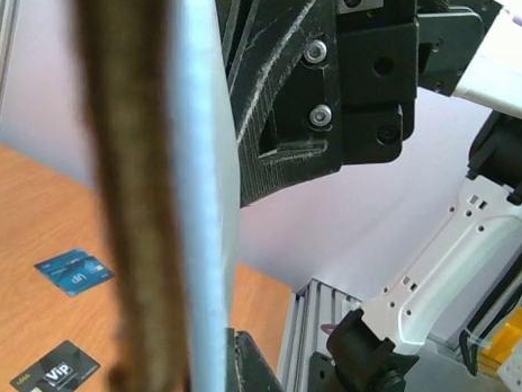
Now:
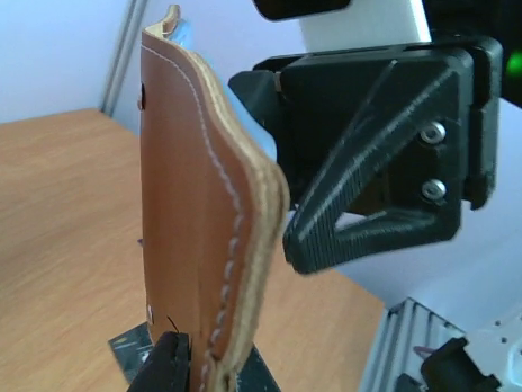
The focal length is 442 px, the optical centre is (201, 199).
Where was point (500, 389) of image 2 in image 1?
[394, 349]
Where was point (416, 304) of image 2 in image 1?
[320, 284]
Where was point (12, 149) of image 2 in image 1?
out of view
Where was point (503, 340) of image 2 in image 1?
[392, 305]
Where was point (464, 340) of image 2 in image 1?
[360, 311]
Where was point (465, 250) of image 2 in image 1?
[354, 227]
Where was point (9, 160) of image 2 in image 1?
out of view
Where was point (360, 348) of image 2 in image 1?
[273, 336]
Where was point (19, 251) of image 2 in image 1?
out of view
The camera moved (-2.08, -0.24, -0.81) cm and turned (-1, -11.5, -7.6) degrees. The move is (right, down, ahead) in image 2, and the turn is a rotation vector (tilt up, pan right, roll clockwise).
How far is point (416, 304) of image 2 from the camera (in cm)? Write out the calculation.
Same point in image 1: (320, 284)
Lens distortion: small
Corrected for the turn = (320, 284) rotated by (1, 11.5, 7.6) degrees = (408, 304)
Parallax in x = 408 - 416 = -8 px, too small to triangulate
Depth ~ 78.0 cm
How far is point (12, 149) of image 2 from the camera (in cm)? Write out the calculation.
Same point in image 1: out of view, so can't triangulate
Depth ~ 71.6 cm
